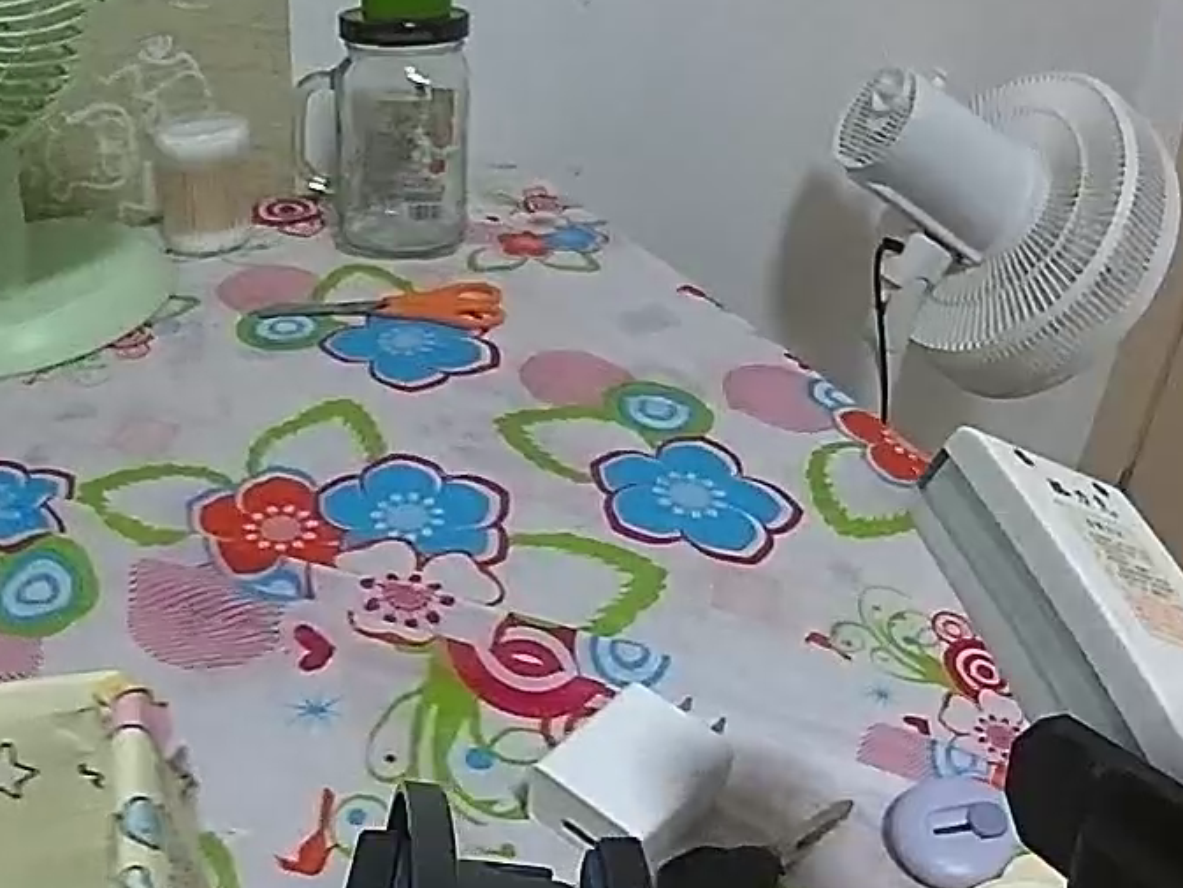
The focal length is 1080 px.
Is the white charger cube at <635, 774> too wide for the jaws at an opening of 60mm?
no
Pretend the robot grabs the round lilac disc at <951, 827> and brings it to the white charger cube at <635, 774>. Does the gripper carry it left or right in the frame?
left
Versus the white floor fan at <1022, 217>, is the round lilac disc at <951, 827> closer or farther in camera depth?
closer
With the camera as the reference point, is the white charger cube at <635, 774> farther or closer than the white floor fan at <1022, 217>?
closer
